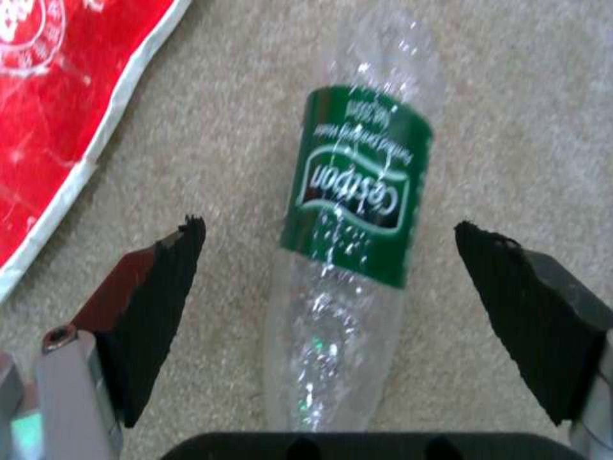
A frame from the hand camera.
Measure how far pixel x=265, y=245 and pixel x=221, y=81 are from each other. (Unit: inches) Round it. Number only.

3

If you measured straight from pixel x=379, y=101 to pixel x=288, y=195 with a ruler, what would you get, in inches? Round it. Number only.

3

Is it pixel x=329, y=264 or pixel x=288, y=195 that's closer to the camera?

pixel x=329, y=264

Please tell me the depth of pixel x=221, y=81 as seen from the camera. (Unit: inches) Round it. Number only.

7

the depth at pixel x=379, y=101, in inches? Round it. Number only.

5

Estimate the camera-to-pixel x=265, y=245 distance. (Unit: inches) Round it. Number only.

7

